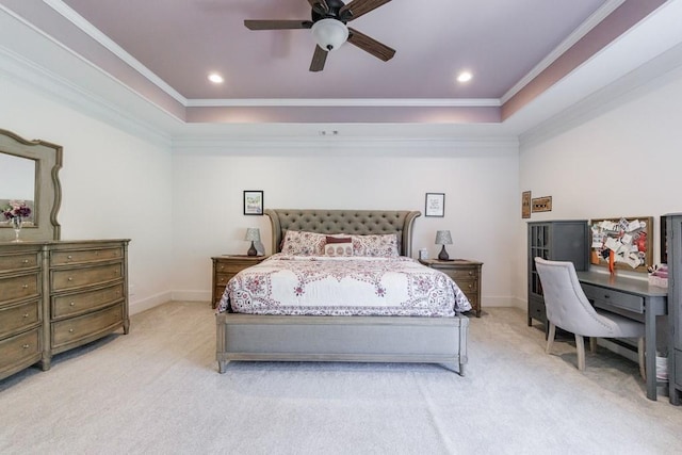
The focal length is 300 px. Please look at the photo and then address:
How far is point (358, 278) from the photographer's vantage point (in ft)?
8.41

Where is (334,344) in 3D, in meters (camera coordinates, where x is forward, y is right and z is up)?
(2.47, -0.06, -0.98)

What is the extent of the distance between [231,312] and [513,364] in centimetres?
256

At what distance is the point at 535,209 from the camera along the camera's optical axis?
4273mm

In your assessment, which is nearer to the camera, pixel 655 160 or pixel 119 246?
pixel 655 160

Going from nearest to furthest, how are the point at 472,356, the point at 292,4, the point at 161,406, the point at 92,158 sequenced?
the point at 161,406 → the point at 292,4 → the point at 472,356 → the point at 92,158

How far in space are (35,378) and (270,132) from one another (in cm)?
372

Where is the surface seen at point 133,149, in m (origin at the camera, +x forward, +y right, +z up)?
(4.12, -2.89, 1.08)

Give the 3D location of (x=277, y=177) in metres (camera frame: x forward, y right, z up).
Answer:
(4.84, -1.04, 0.82)

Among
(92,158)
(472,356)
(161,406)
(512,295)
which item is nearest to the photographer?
(161,406)

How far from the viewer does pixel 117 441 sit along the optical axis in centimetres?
171

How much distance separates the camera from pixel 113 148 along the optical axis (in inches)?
149

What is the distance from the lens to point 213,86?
12.4 feet

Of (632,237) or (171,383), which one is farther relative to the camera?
(632,237)

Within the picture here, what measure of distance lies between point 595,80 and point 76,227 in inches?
223

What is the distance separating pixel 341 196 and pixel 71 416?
380 cm

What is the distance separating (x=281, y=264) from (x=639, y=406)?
3.02 m

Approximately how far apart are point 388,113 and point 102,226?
13.0ft

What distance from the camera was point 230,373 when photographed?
8.17ft

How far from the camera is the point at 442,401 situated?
6.97 feet

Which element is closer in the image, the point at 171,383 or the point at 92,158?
the point at 171,383

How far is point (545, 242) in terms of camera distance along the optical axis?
3.48m

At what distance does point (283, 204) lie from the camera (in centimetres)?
483
